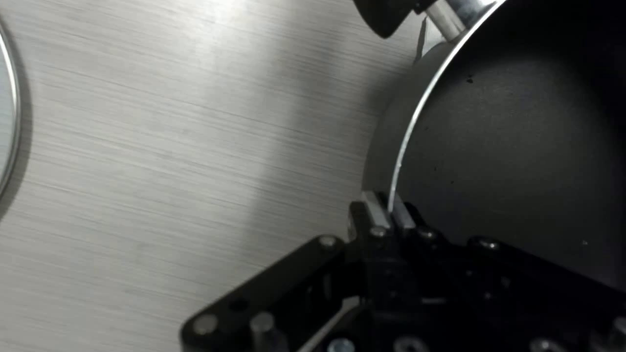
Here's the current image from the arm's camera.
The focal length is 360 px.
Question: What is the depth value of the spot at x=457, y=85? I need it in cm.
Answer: That's 19.6 centimetres.

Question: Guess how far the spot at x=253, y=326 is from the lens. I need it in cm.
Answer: Around 8.7 centimetres.

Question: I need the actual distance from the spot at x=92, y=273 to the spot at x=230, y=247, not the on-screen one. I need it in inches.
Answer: About 4.0 inches apart.

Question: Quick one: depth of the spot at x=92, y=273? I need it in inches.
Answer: 10.2 inches from the camera.

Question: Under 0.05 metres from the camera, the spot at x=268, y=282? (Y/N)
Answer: N

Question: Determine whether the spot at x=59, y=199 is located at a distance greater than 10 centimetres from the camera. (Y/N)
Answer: Y

